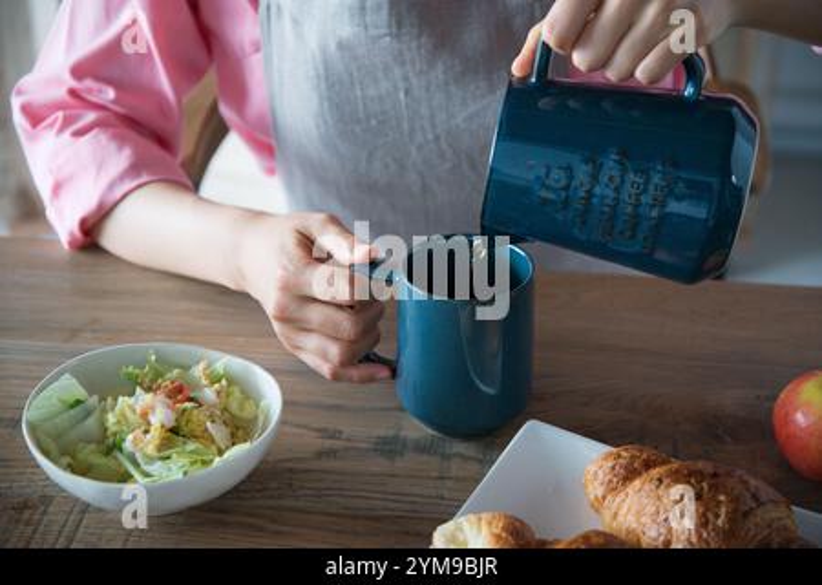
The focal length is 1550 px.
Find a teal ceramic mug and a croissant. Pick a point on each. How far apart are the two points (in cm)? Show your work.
Teal ceramic mug: at (461, 339), depth ~ 98.4 cm
Croissant: at (685, 503), depth ~ 86.9 cm
Difference in the image plane ~ 15.1 cm
Depth difference = 98.4 - 86.9 = 11.5 cm
Total distance = sqrt(difference in the image plane**2 + depth difference**2) = sqrt(15.1**2 + 11.5**2) = 19.0 cm
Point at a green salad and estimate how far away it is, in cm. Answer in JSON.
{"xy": [147, 423], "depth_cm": 99.0}
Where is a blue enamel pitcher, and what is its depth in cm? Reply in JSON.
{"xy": [621, 172], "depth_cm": 94.2}
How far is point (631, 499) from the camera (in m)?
0.90
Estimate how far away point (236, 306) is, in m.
1.18
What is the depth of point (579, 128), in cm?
95.3
